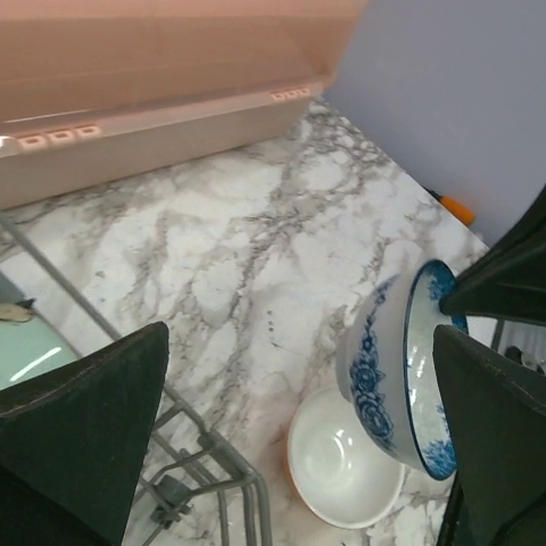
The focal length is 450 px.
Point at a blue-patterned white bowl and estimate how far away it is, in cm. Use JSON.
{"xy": [386, 370], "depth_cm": 20.4}
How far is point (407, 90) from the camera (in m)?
0.673
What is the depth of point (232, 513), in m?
0.365
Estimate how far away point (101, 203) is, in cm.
43.6
